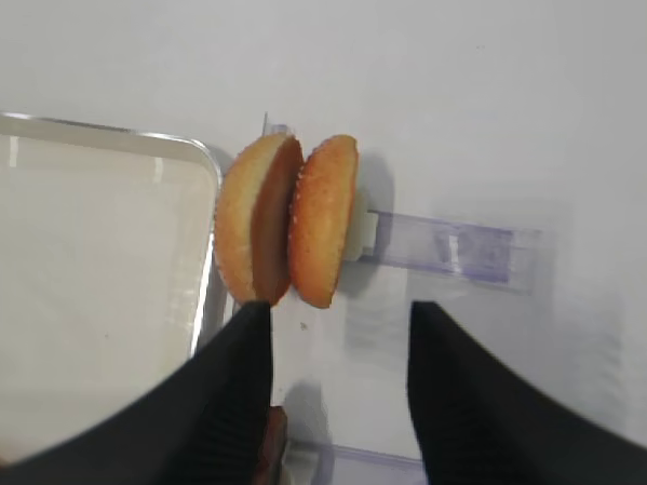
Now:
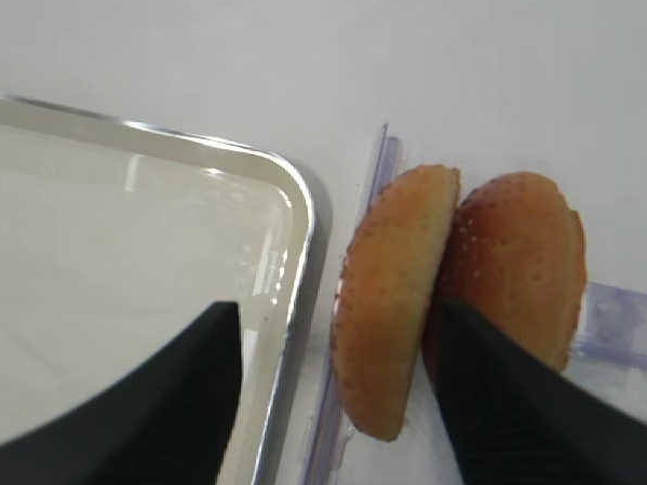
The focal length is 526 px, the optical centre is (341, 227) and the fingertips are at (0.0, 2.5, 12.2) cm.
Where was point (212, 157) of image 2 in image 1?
[154, 146]
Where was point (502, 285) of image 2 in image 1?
[308, 199]
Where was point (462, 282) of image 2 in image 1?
[293, 203]
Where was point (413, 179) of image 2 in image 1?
[257, 141]
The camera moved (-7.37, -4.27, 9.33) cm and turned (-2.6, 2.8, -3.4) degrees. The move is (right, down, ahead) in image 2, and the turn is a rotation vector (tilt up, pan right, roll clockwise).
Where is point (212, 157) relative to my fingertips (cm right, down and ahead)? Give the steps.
Same point in image 1: (154, 146)
Lens distortion: small
With the camera's turn undone = (154, 146) rotated by (2.6, -2.8, 3.4) degrees = (129, 108)
Disparity in x = 129 - 212 = -83 px
Pixels from centre = 129 - 341 = -212 px
Depth = (focal length * move right - pixels from centre * move ahead) / disparity = (526 * (-7.37) - (-212) * 9.33) / (-83) = (-3876.62 - (-1977.96)) / (-83) = -1898.66 / (-83) = 22.9 cm
Right of the camera = (x - centre x) * depth / focal length = (212 - 341) * 22.9 / 526 = -5.6 cm
Down from the camera = (y - centre y) * depth / focal length = (157 - 227) * 22.9 / 526 = -3.0 cm
Offset = (right, down, depth) - fingertips = (-5.6, -3.0, 22.9) - (0.0, 2.5, 12.2) = (-5.6, -5.5, 10.7) cm
Between the fingers? no
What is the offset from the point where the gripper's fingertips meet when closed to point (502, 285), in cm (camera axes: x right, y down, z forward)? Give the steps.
Same point in image 1: (308, 199)
Lens distortion: small
With the camera's turn undone = (308, 199) rotated by (2.6, -2.8, 3.4) degrees = (284, 172)
Disparity in x = 284 - 502 = -218 px
Pixels from centre = 284 - 341 = -57 px
Depth = (focal length * move right - pixels from centre * move ahead) / disparity = (526 * (-7.37) - (-57) * 9.33) / (-218) = (-3876.62 - (-531.81)) / (-218) = -3344.81 / (-218) = 15.3 cm
Right of the camera = (x - centre x) * depth / focal length = (502 - 341) * 15.3 / 526 = 4.7 cm
Down from the camera = (y - centre y) * depth / focal length = (285 - 227) * 15.3 / 526 = 1.7 cm
Offset = (right, down, depth) - fingertips = (4.7, 1.7, 15.3) - (0.0, 2.5, 12.2) = (4.7, -0.8, 3.1) cm
Between the fingers? no
